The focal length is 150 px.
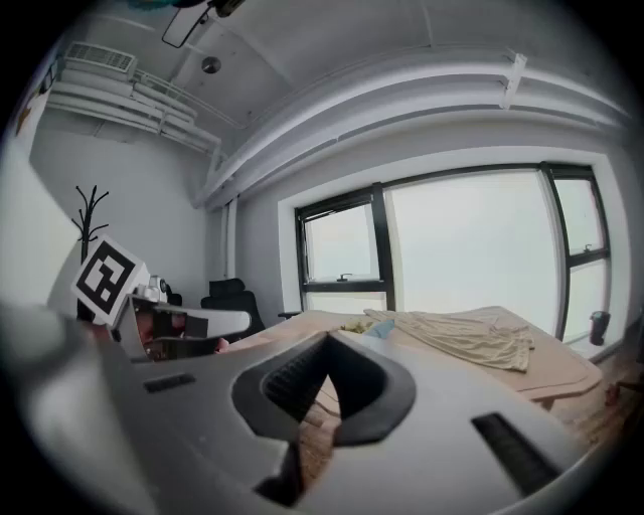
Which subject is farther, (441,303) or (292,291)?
(292,291)

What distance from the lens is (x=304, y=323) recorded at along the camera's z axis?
3.048 ft

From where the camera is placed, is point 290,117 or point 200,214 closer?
point 290,117

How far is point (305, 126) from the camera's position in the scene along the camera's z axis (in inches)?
35.09

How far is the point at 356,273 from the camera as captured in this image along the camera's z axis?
142.8cm

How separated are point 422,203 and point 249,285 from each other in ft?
6.495

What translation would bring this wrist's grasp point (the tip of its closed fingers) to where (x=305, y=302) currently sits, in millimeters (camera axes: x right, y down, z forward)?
(-209, 466, 1502)

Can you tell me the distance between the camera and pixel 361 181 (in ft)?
3.996

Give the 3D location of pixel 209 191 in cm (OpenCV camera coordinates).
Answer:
(-128.8, -70.8, 138.5)

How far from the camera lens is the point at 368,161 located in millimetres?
1024

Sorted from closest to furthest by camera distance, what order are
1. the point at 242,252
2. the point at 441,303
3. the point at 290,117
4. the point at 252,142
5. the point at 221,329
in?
1. the point at 221,329
2. the point at 290,117
3. the point at 252,142
4. the point at 441,303
5. the point at 242,252

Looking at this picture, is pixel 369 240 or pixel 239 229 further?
pixel 239 229

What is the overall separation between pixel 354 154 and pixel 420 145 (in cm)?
50.1

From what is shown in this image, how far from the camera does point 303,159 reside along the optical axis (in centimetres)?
120.6

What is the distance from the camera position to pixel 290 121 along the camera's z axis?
77.6cm

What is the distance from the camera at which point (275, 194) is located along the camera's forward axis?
1.517m

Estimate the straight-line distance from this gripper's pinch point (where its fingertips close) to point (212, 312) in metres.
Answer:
0.100

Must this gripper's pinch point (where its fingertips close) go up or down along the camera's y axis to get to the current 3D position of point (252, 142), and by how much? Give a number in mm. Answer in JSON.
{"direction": "up", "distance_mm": 897}

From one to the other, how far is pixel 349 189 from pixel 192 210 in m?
2.022

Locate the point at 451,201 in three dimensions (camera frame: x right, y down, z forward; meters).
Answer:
(1.048, -0.443, 1.011)

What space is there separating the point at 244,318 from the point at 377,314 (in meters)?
0.943

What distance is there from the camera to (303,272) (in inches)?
63.97

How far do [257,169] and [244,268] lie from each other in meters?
1.153

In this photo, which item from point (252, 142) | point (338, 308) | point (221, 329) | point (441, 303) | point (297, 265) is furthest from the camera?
point (297, 265)

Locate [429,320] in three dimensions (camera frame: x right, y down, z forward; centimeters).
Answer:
(56.1, 35.4, 68.9)

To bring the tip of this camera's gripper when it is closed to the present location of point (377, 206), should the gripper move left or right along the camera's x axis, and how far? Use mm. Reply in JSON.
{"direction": "right", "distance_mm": 461}

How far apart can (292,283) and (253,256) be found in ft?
1.893
